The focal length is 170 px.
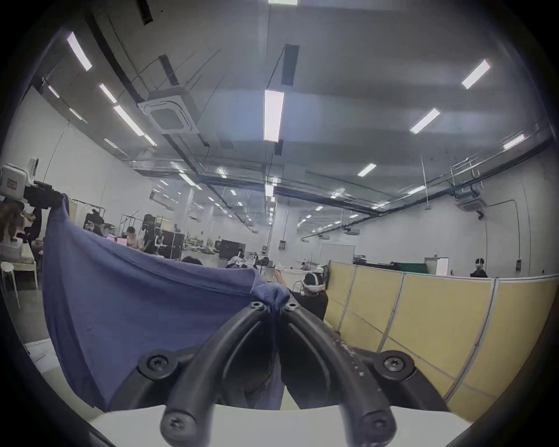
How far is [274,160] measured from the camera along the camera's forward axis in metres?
6.885

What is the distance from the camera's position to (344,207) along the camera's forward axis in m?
6.482

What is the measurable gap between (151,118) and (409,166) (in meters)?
7.961

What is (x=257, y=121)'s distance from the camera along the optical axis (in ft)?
14.970

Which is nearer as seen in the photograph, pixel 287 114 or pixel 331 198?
pixel 287 114

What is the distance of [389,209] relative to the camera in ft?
19.185

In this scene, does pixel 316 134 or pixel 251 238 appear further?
pixel 251 238

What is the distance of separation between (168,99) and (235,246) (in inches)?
259.14

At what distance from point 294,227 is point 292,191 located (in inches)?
58.82

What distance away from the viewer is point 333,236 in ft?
26.966

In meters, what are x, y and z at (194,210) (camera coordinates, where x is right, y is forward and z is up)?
(-4.400, 7.839, 0.696)

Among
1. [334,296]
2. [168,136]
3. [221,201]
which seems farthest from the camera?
[221,201]

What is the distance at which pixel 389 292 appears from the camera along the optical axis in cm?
140.2

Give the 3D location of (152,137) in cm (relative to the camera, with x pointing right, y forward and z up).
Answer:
(-550.2, 510.9, 373.3)

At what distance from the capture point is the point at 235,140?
5806 millimetres

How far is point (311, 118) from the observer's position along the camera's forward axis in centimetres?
415.7

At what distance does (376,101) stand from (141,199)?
8.220 m

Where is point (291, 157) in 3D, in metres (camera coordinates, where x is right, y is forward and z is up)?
(0.492, 6.525, 2.768)

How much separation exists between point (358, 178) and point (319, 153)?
2436mm

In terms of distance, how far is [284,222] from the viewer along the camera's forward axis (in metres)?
6.757

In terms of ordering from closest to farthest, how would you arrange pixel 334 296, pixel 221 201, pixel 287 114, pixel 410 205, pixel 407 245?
1. pixel 334 296
2. pixel 287 114
3. pixel 410 205
4. pixel 407 245
5. pixel 221 201

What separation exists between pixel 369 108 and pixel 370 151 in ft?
6.390

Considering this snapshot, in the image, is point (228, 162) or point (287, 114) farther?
point (228, 162)
